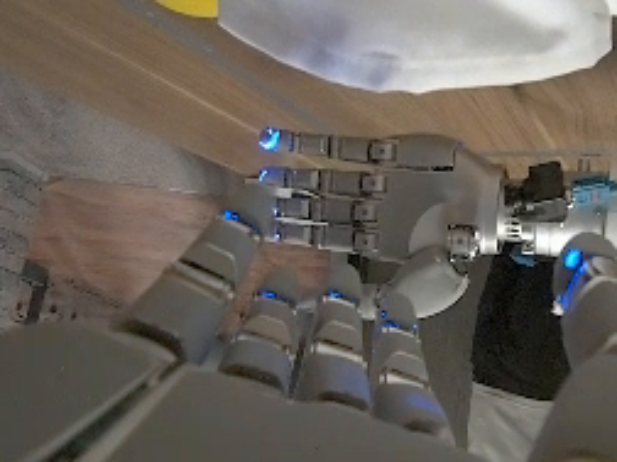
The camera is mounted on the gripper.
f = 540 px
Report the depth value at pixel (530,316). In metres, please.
Pixel (530,316) is at a depth of 1.125 m.

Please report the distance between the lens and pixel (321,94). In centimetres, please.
The distance between the lens and pixel (321,94) is 54.0 cm.

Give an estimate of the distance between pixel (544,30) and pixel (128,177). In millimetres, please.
The actual distance between pixel (544,30) and pixel (128,177) is close to 662 mm.

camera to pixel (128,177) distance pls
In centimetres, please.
Seen from the camera, pixel (128,177) lies at a depth of 79.9 cm.

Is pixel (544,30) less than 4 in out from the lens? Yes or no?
No.

